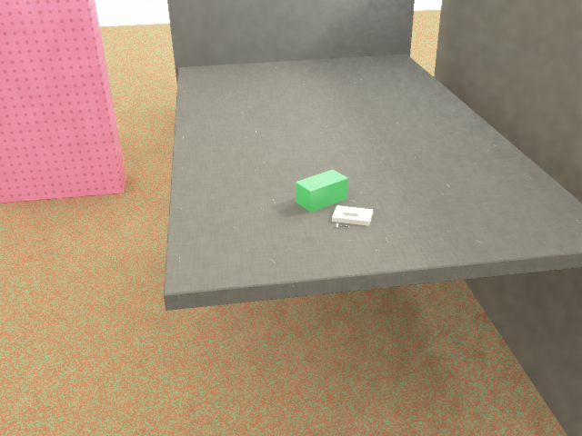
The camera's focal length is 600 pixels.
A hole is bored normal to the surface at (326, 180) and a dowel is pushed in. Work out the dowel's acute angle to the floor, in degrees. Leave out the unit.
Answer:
89
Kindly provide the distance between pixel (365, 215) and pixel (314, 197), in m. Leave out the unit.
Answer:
0.093
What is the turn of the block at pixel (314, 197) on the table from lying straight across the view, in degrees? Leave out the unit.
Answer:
35
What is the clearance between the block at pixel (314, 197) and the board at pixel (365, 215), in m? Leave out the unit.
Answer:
0.020
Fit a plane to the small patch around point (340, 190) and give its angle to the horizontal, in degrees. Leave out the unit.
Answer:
90
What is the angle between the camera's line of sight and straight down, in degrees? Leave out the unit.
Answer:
60
